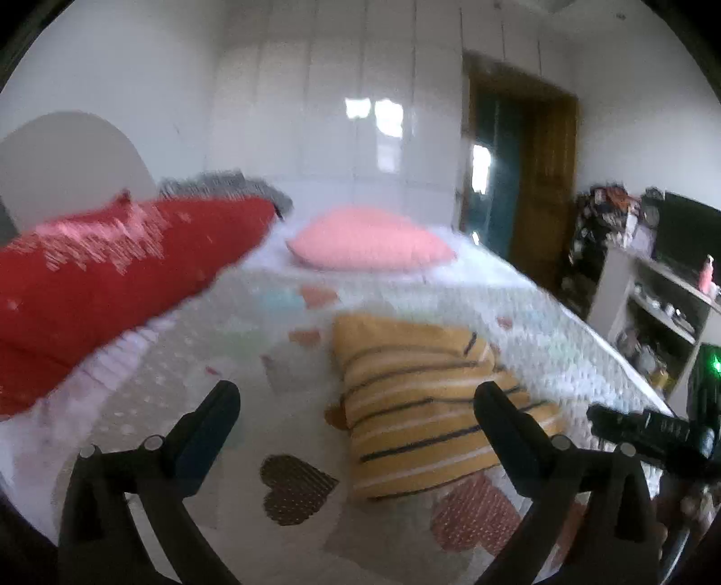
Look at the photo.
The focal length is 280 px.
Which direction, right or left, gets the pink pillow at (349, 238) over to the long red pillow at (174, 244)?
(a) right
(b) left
(b) left
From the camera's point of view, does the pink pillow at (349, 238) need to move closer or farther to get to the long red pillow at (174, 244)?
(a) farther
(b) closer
(b) closer
